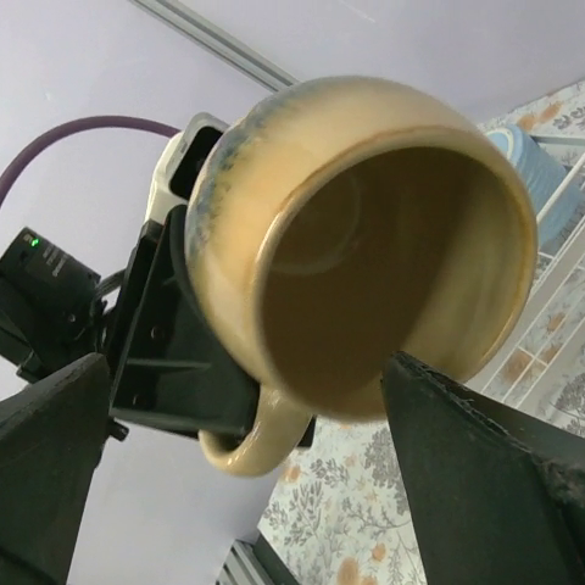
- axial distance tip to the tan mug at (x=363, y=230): 59mm
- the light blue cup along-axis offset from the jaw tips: 307mm
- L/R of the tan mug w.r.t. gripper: right
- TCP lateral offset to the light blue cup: right: 260mm
